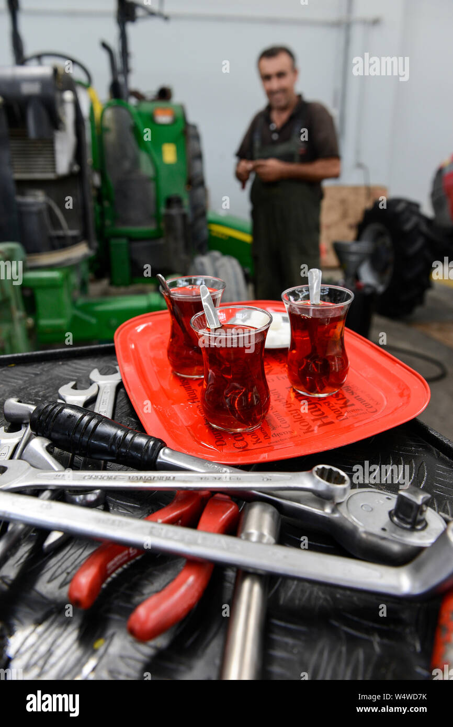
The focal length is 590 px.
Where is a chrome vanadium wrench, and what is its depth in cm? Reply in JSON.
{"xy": [307, 505], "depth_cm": 33.5}
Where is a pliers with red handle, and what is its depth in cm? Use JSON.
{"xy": [182, 584], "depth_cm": 29.1}
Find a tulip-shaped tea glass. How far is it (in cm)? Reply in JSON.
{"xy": [234, 368], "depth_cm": 39.9}
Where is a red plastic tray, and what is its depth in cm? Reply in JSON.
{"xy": [285, 418], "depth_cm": 42.5}
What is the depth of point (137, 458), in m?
0.36
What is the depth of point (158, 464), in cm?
35.7
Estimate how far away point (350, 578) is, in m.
0.29
